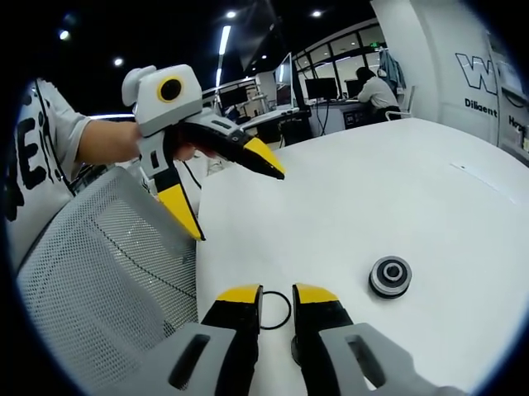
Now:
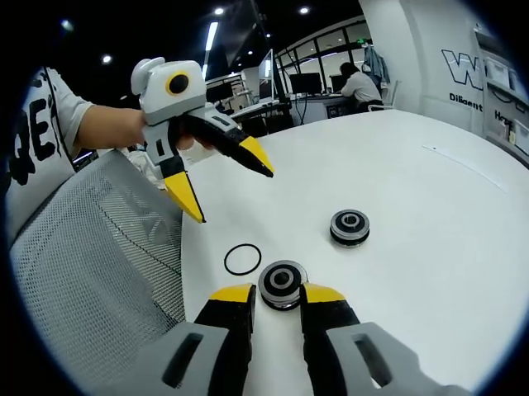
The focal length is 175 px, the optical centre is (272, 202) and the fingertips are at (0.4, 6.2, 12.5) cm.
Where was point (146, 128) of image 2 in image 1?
[141, 140]
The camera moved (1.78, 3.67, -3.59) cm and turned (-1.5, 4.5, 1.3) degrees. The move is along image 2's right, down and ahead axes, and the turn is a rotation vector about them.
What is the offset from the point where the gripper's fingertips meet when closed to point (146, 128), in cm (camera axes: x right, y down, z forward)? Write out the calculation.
Same point in image 1: (141, 140)
Lens distortion: too large to triangulate
Estimated depth ≈ 14.5 cm
Right of the camera ≈ -14.0 cm
Down from the camera ≈ -8.3 cm
Offset = (right, down, depth) - fingertips = (-14.0, -8.3, 14.5) - (0.4, 6.2, 12.5) = (-14.4, -14.5, 2.0) cm
Between the fingers? no
